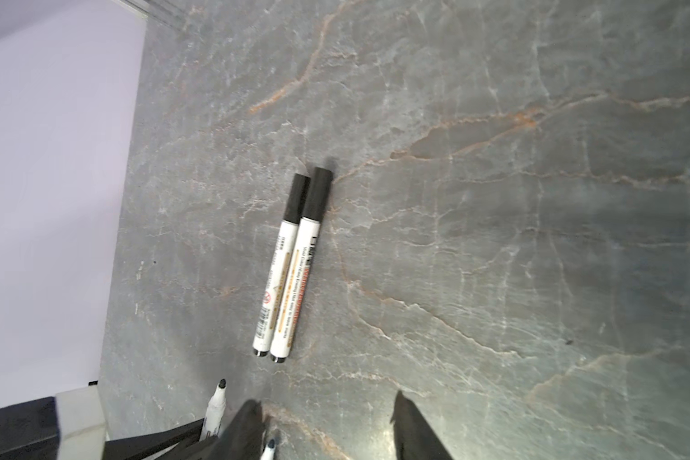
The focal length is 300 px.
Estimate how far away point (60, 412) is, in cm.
15.7
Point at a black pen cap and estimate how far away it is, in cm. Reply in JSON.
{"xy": [320, 184], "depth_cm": 21.1}
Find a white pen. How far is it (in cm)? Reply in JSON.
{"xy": [287, 233], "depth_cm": 22.8}
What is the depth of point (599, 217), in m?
0.120
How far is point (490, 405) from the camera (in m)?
0.141
